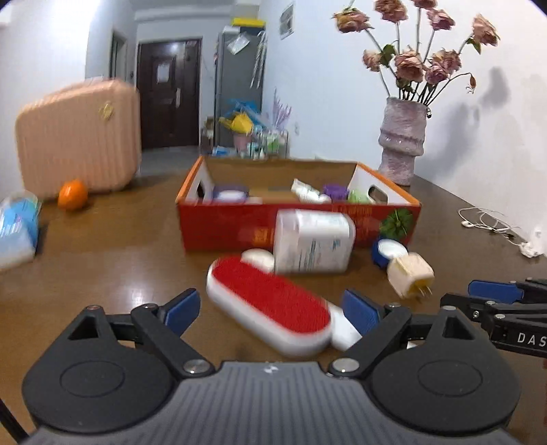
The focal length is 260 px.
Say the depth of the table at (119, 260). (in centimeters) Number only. 28.5
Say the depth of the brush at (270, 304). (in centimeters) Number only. 20.8
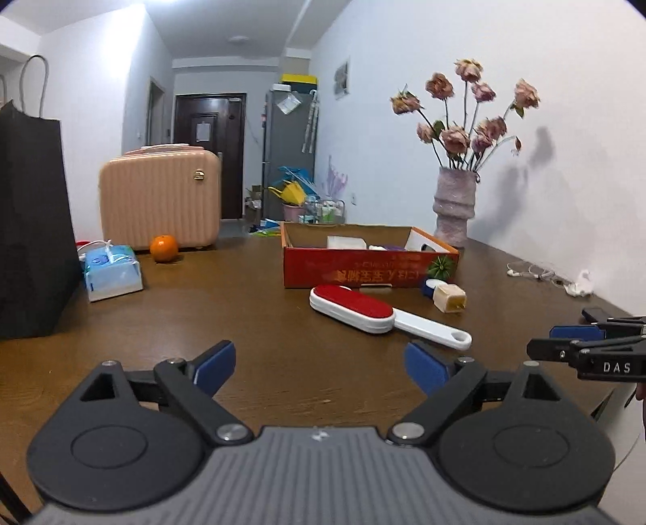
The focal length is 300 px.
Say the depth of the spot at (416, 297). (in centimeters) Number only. 50.2
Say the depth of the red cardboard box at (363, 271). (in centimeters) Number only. 51.8
